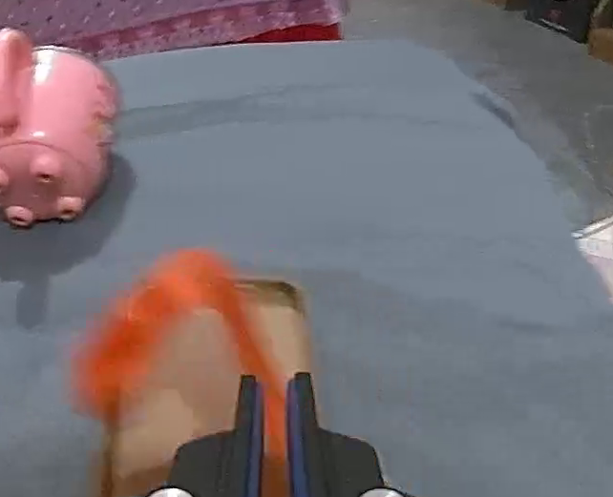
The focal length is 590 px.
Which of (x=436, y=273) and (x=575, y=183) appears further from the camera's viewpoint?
(x=575, y=183)

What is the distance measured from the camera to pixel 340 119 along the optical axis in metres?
0.357

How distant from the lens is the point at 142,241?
0.915 feet

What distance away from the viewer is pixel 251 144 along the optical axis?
0.340m

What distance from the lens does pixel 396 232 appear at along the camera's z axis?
0.282m

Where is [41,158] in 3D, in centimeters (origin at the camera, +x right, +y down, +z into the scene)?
(-12.6, -4.3, 25.8)

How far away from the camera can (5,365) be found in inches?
8.67

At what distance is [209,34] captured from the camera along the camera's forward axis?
1173 mm

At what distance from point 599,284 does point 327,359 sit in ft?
0.448

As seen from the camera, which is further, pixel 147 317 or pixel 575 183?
pixel 575 183

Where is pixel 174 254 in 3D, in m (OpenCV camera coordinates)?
(-0.062, 0.003, 0.271)

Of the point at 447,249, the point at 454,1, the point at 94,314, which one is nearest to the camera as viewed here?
the point at 94,314

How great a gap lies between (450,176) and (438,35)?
171.5 centimetres

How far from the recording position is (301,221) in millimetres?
288

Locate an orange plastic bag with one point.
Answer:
(156, 322)

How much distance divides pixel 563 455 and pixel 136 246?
210 millimetres

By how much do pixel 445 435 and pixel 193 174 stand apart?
19.7 centimetres

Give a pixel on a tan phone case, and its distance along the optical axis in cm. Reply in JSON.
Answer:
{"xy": [280, 318], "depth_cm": 23.6}

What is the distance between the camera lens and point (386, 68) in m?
0.409
